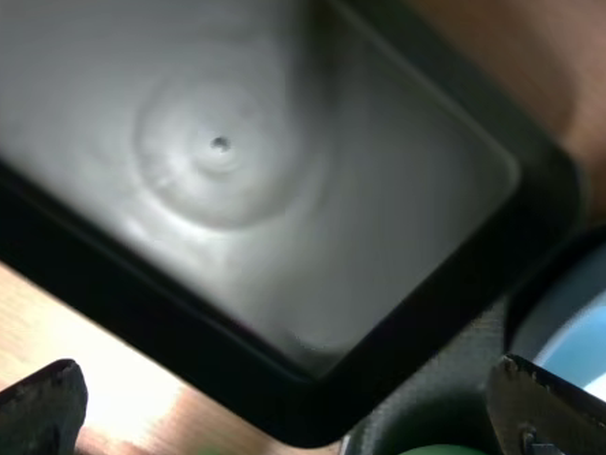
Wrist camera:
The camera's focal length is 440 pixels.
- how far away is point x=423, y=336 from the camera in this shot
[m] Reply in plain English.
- The distance from the camera to point x=423, y=336 is 0.218 meters.
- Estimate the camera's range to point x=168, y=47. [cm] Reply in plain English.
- The depth of point x=168, y=47 is 20.1 centimeters.
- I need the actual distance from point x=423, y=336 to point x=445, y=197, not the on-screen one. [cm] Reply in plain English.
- The direct distance between point x=423, y=336 and point x=445, y=197 works out to 6.9 centimeters.
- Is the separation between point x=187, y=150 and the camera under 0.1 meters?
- no
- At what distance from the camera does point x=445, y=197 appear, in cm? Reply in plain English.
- In camera coordinates, point x=445, y=197 has a depth of 22.1 centimeters.
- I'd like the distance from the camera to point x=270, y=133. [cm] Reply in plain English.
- From the viewpoint of this photo, point x=270, y=133 is 21.3 centimeters away.
